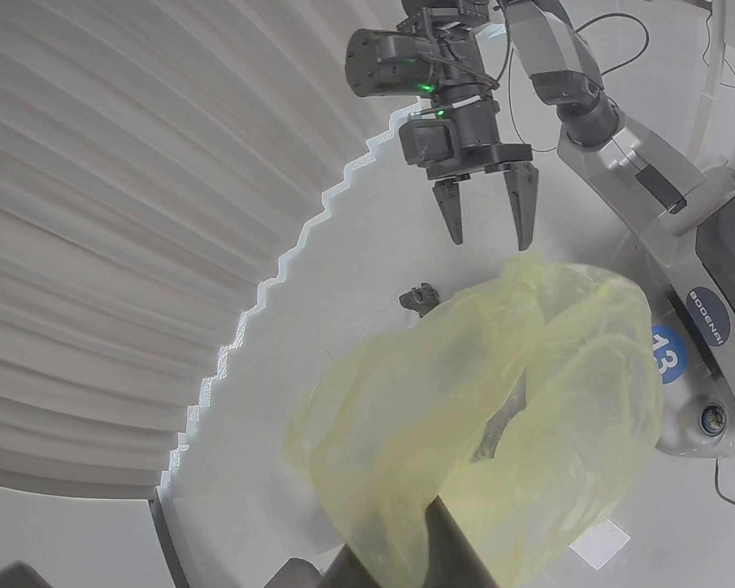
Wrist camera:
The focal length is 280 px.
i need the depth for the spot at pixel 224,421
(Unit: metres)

1.23

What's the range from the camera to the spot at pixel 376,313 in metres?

0.98

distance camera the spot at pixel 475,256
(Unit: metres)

0.87

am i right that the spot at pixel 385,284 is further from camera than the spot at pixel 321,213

Nope.

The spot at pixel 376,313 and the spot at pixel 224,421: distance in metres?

0.96

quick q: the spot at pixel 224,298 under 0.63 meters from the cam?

Nope.

